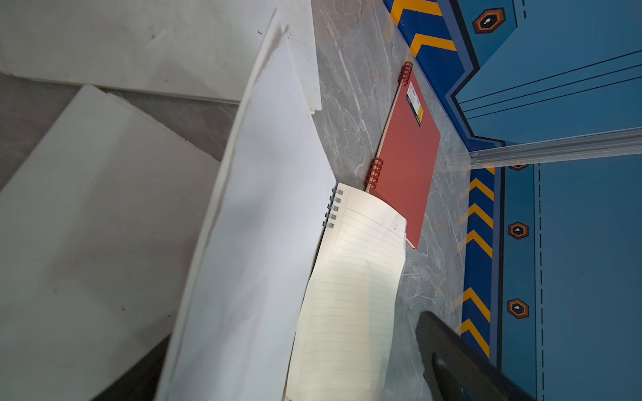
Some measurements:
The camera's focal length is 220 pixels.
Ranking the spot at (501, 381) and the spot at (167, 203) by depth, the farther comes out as the spot at (167, 203).
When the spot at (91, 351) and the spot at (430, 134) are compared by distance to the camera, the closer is the spot at (91, 351).
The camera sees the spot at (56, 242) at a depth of 12 cm.
